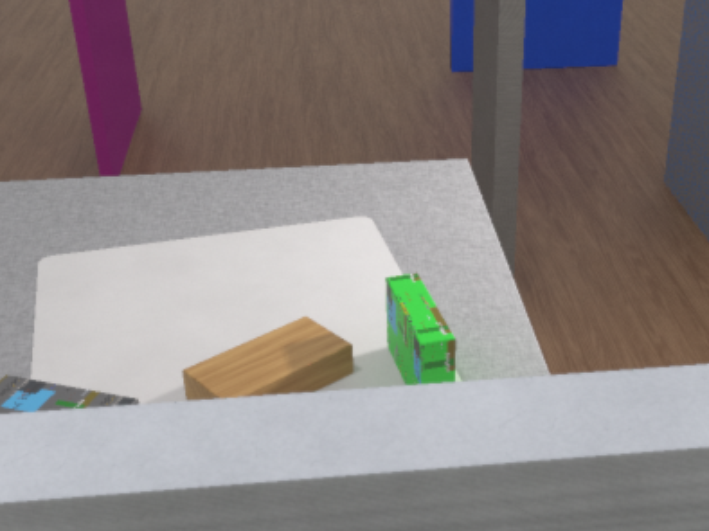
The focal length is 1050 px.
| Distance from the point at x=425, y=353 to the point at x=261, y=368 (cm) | 12.1 |
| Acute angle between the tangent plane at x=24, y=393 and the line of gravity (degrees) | 90 |
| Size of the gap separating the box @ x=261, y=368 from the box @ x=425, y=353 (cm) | 3.3 |
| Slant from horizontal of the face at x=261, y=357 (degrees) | 0 |
